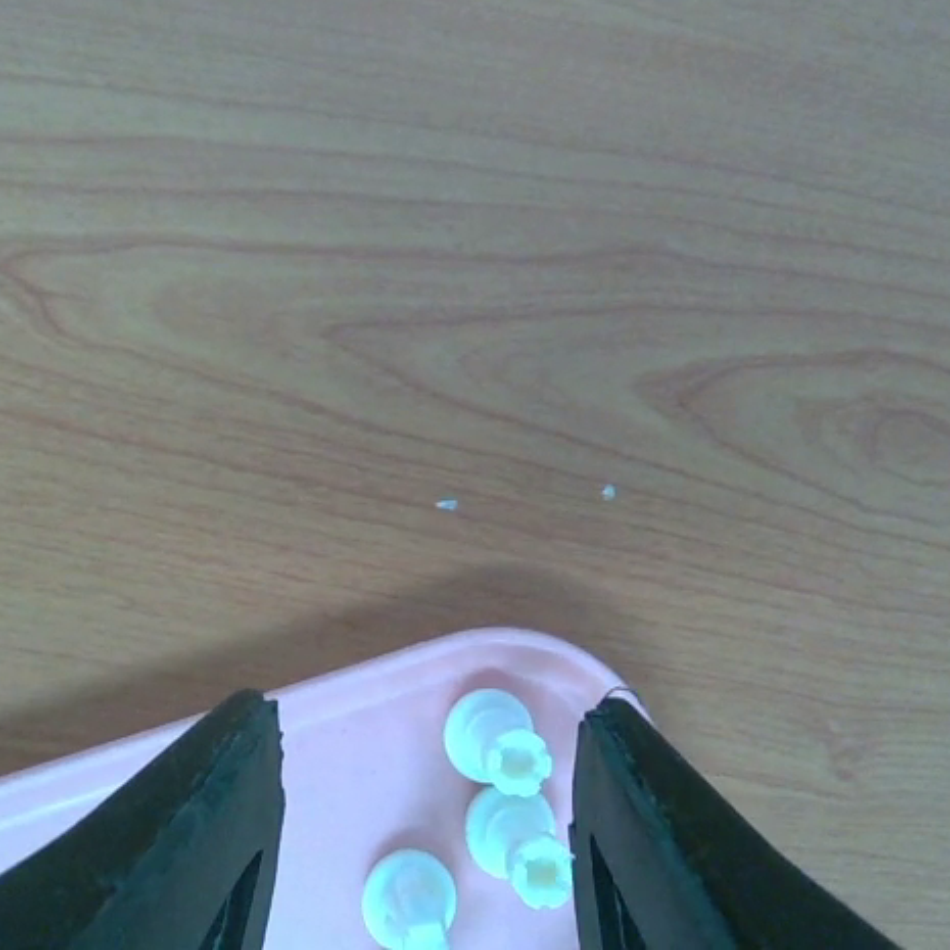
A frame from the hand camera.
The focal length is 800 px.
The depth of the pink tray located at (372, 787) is 156 mm.
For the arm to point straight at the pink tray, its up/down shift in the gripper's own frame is 54 mm down.
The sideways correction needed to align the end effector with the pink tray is 12 mm left.
